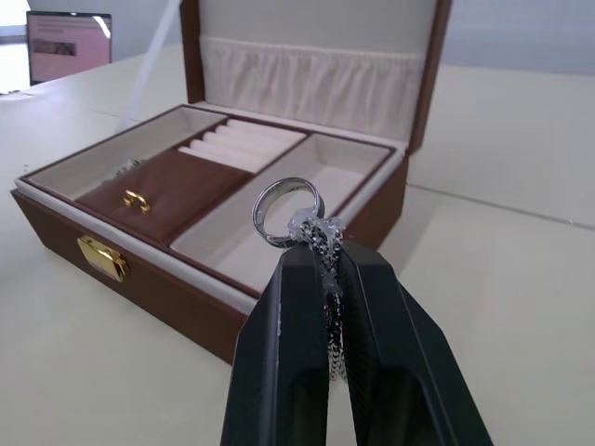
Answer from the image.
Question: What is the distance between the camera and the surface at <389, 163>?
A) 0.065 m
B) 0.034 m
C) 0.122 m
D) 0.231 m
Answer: D

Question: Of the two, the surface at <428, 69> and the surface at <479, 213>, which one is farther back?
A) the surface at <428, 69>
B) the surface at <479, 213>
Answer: B

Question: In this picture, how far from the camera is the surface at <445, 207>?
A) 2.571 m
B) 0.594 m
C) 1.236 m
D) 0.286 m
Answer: D

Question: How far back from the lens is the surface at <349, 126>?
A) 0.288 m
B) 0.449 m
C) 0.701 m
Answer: A

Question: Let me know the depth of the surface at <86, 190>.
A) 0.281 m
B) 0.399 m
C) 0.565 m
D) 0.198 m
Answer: A

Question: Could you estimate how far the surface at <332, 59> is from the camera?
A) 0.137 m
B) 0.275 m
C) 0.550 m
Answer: B

